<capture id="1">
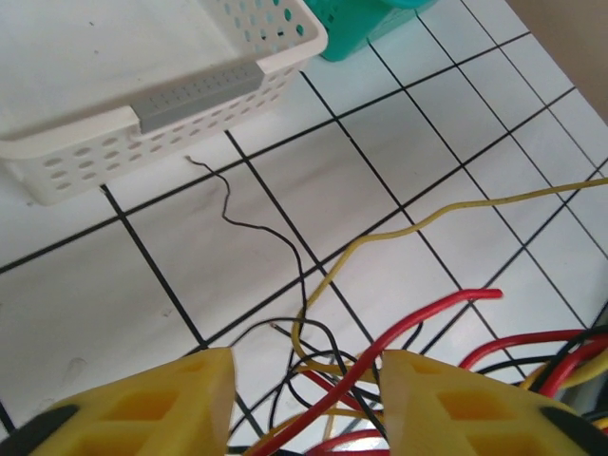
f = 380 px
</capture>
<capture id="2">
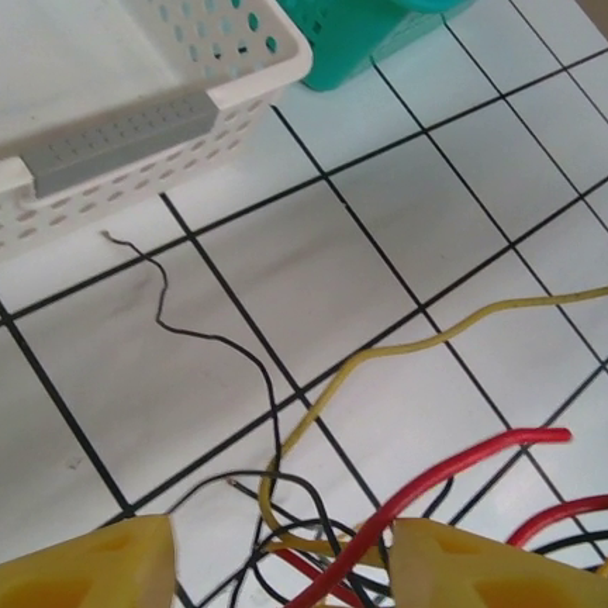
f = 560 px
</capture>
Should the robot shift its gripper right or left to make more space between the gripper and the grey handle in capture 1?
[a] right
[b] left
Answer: [a]
